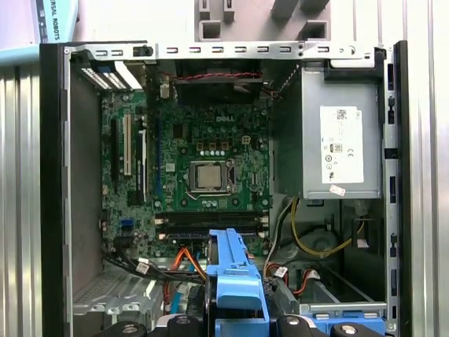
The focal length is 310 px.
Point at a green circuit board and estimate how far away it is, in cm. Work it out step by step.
Location: (205, 153)
Edges: (102, 174), (269, 174)
Span in pixels = 269 - 102 = 167 px
Real span ≈ 24.2 cm
Depth = focal length × real span / span in pixels = 310 × 24.2 / 167 = 44.9 cm
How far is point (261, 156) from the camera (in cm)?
45.5
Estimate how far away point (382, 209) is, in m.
0.321
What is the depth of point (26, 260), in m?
0.467
